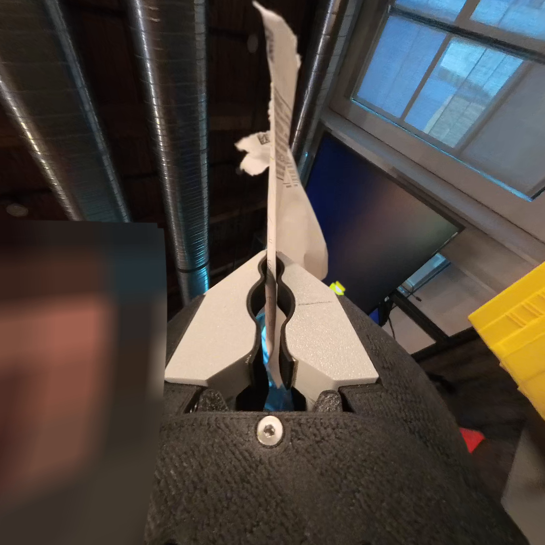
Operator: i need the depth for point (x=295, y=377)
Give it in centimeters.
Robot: 7.2 centimeters
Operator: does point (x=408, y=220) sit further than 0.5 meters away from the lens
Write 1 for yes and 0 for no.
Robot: 1
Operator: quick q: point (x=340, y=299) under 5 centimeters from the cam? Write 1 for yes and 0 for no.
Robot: 0
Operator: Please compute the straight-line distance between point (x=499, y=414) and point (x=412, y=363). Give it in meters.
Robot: 2.029 meters
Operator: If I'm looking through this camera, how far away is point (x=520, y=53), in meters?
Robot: 1.695 meters
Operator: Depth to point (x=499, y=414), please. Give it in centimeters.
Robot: 137.1 centimeters
